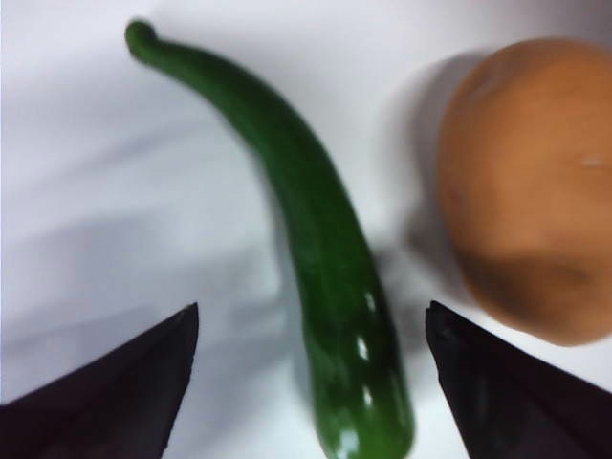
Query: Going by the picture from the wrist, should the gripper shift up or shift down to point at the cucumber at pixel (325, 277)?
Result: up
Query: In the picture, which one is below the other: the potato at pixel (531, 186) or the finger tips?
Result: the finger tips
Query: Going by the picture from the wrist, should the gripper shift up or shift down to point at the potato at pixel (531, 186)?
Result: up
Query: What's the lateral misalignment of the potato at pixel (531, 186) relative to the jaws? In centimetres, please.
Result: right by 5.6 centimeters
